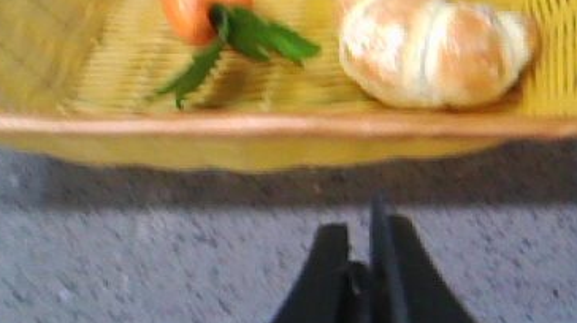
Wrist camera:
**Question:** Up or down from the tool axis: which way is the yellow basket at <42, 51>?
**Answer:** down

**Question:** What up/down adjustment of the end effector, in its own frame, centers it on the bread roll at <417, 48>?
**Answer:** down: 3.4 cm

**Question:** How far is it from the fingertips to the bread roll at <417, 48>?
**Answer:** 21.1 cm

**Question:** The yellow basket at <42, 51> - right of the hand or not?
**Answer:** no

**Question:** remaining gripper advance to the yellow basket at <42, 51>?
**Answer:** 24.2 cm

